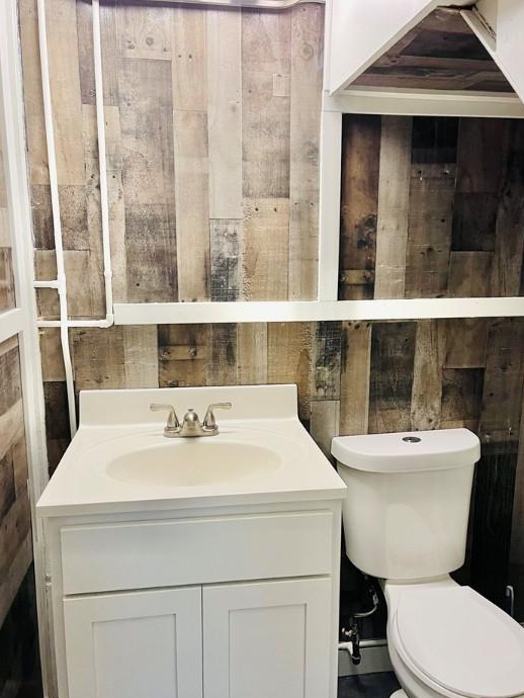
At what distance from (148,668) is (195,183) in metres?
1.25

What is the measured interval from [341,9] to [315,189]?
0.46 meters

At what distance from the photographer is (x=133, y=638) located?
134 cm

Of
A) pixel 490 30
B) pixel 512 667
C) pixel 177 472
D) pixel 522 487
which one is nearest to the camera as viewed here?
pixel 490 30

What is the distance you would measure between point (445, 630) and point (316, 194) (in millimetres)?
1240

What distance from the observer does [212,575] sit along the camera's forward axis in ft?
4.38

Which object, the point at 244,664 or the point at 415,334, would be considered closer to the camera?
the point at 244,664

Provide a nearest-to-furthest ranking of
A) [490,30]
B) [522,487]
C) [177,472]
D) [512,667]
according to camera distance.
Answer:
[490,30]
[512,667]
[177,472]
[522,487]

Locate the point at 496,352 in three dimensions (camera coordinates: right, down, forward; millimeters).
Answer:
(756, 11, 1856)

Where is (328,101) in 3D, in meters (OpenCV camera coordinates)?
(0.19, -0.70, 1.64)

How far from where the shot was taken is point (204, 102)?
1.61 meters

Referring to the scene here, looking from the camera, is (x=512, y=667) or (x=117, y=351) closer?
(x=512, y=667)

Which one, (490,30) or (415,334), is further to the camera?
(415,334)

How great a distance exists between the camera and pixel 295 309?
5.69 feet

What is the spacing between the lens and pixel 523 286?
1829mm

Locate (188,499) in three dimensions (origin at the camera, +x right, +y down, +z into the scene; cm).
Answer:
(-16, 33, 128)

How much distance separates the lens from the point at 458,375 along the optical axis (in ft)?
6.10

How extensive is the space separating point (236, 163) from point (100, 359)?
0.69 metres

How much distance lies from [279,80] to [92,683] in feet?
5.30

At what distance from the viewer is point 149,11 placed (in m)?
1.55

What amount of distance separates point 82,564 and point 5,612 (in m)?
0.29

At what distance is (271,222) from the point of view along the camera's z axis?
170 cm

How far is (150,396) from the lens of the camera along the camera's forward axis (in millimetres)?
1719
